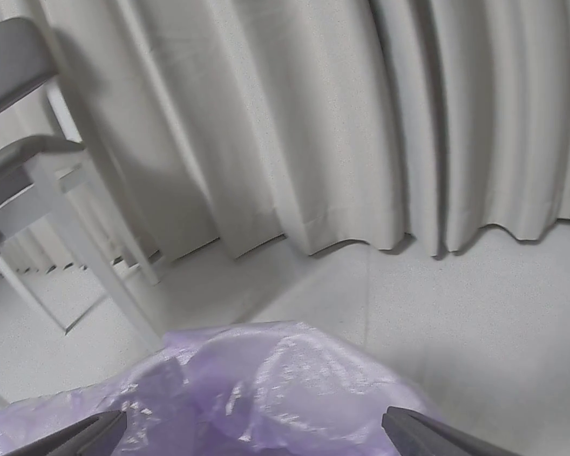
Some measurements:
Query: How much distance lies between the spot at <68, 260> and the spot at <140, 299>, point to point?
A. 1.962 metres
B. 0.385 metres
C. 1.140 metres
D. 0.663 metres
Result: D
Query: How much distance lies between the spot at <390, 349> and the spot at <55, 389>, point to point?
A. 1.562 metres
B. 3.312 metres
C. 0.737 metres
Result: C
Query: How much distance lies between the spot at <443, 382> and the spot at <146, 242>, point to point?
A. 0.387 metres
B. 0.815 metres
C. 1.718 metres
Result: B
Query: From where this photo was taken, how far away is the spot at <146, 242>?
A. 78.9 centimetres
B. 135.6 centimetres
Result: A
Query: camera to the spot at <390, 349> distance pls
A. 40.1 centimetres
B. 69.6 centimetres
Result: A
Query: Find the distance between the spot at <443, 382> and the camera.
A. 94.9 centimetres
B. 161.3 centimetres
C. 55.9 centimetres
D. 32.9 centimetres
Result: D
